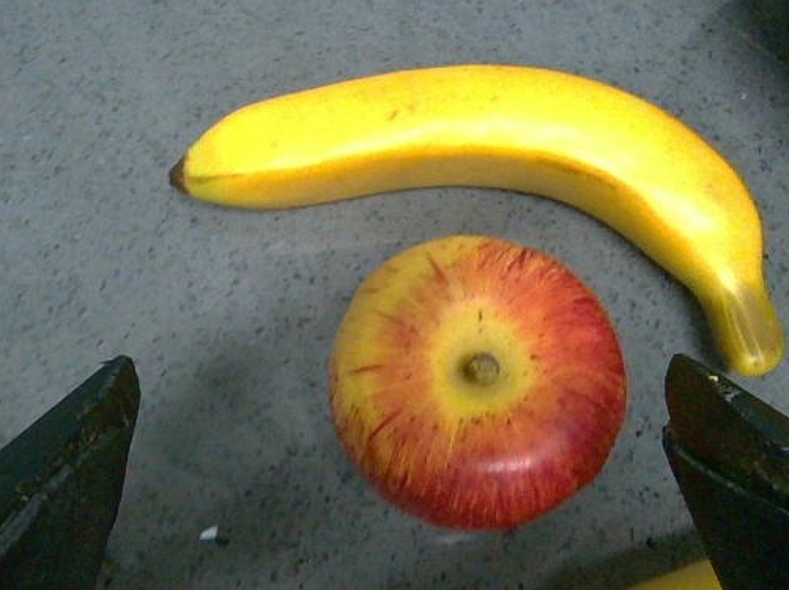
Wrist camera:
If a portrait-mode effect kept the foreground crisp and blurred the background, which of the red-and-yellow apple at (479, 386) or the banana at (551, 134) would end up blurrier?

The banana

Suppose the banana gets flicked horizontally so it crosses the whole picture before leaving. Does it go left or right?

Left

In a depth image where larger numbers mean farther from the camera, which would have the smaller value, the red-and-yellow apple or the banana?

The red-and-yellow apple

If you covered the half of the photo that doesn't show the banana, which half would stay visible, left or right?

Right

